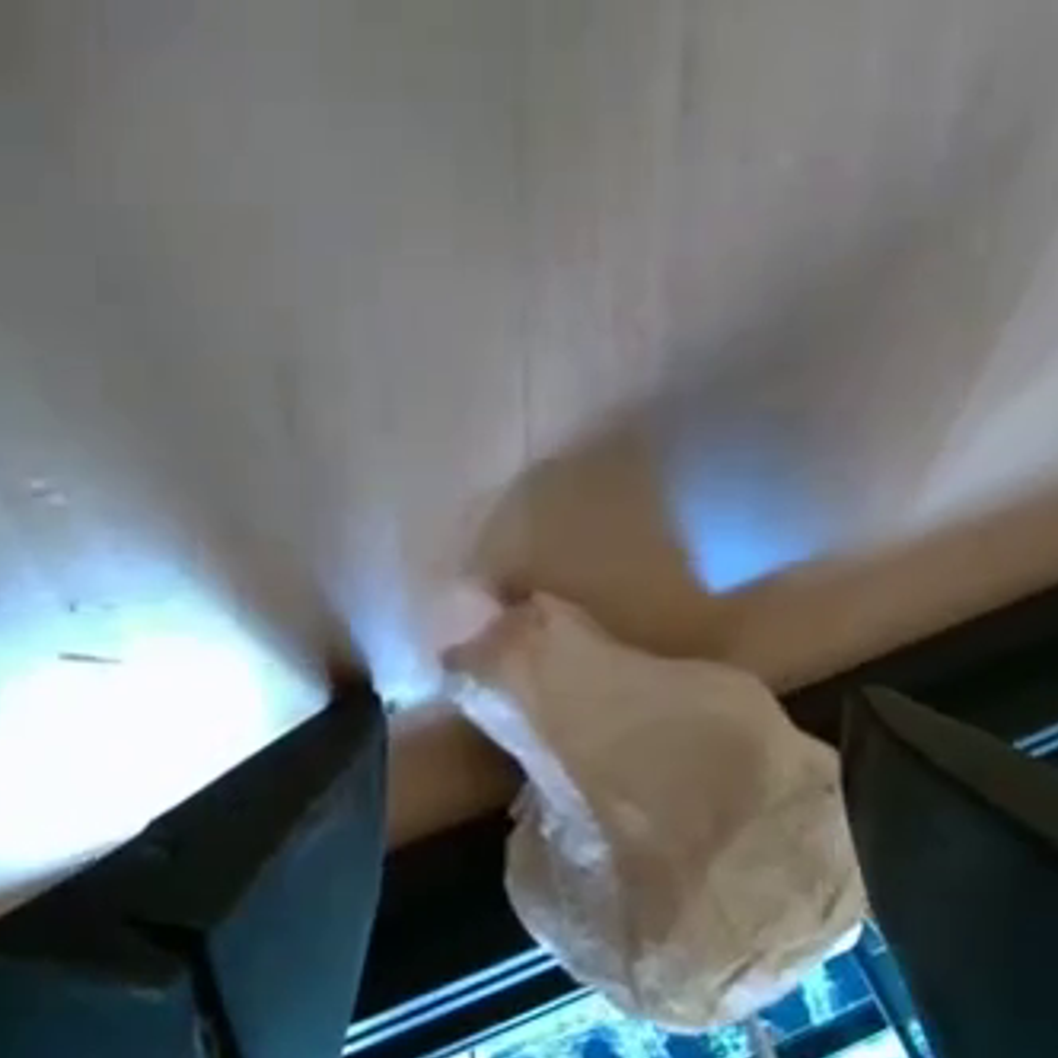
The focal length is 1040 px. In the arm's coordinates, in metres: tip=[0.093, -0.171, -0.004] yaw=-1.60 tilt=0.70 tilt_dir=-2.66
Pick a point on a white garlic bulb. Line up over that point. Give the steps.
White garlic bulb: at (667, 836)
Going straight down, the gripper lands at: (600, 744)
Gap right in the picture ≈ 0.002 m
Gap up in the picture ≈ -0.001 m
Picture right, in the arm's axes = (cos(yaw), sin(yaw)) = (cos(-1.60), sin(-1.60)) = (-0.029, -1.000)
Picture up, in the arm's axes = (-sin(yaw), cos(yaw)) = (1.000, -0.029)
Move = gap right × picture right + gap up × picture up = 0.002 × (-0.029, -1.000) + (-0.001) × (1.000, -0.029) = (-0.001, -0.002) m
Target = tip + move = (0.093, -0.171) + (-0.001, -0.002) = (0.092, -0.173) m
Length of the move = √((-0.001)² + (-0.002)²) = 0.002 m
Lined up before moving (within 0.02 m)? 0.002 < 0.02, so yes
